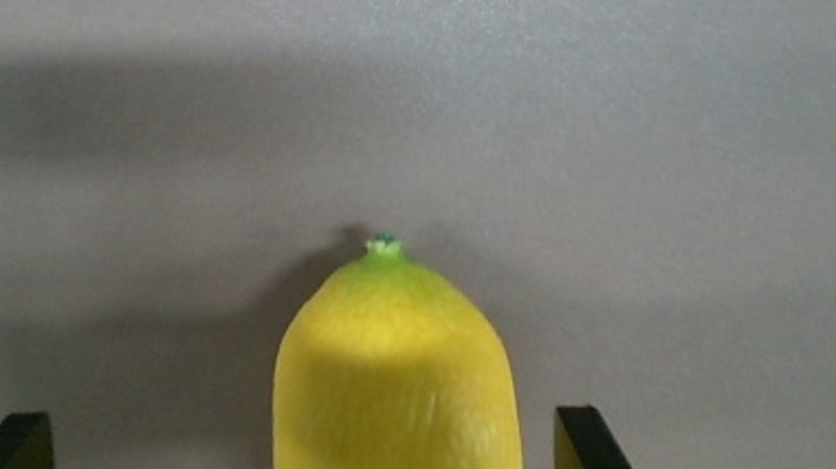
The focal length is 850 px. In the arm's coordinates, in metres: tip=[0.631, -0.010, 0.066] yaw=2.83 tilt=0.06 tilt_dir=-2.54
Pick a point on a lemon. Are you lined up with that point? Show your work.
Lemon: at (397, 448)
Going straight down, the gripper lands at: (307, 369)
Offset right in the image ≈ 0.019 m
Offset up in the image ≈ -0.013 m
Image right, in the arm's axes = (cos(yaw), sin(yaw)) = (cos(2.83), sin(2.83)) = (-0.952, 0.307)
Image up, in the arm's axes = (-sin(yaw), cos(yaw)) = (-0.307, -0.952)
Move = offset right × image right + offset up × image up = 0.019 × (-0.952, 0.307) + (-0.013) × (-0.307, -0.952) = (-0.014, 0.018) m
New position = tip + move = (0.631, -0.010) + (-0.014, 0.018) = (0.617, 0.008) m
Length of the move = √((-0.014)² + 0.018²) = 0.023 m
Lined up (within 0.02 m)? 0.023 ≥ 0.02, so no
